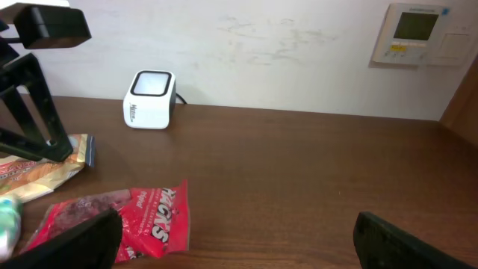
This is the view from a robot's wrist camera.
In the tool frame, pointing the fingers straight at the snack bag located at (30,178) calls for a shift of 27.0 centimetres left and 11.2 centimetres down.
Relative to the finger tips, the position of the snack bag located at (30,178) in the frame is higher.
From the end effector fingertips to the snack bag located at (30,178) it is 34.6 centimetres.
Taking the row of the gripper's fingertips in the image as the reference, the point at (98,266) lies below it.
